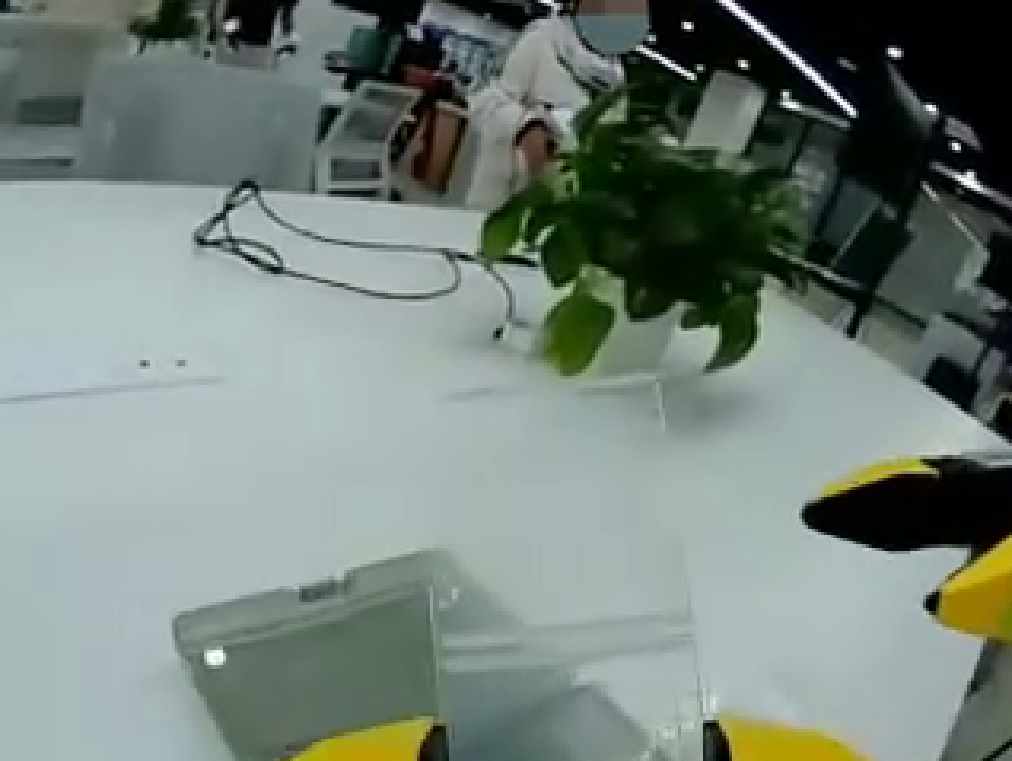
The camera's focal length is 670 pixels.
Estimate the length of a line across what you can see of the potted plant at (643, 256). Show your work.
Physical span: about 28.6 cm
Opposite edges: (527, 189), (758, 323)
Apparent span = sqrt((758 - 527)^2 + (323 - 189)^2) = 267 px
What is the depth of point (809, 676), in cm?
43.5
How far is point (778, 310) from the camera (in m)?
1.679
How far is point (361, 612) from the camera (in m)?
0.320
